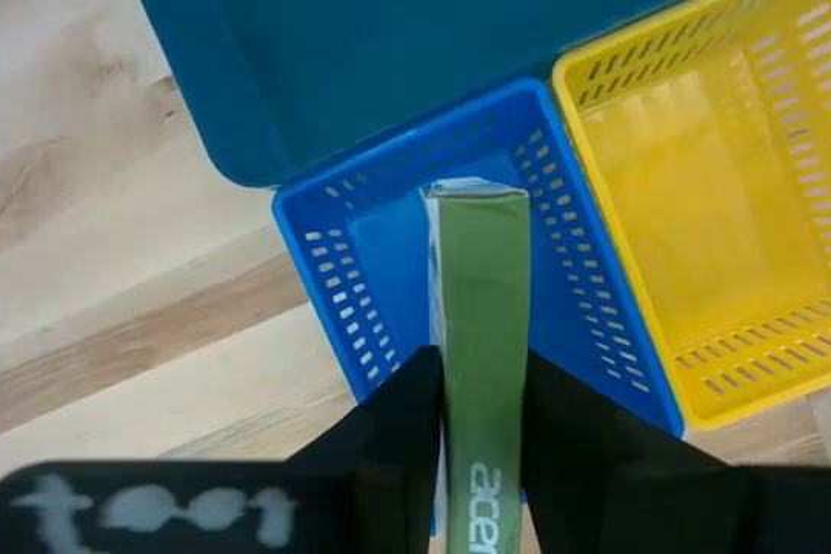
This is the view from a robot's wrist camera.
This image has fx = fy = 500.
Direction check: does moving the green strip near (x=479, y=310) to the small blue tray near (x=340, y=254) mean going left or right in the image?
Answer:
Left
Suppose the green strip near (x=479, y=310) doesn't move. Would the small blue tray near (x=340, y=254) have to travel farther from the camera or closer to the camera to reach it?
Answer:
Closer
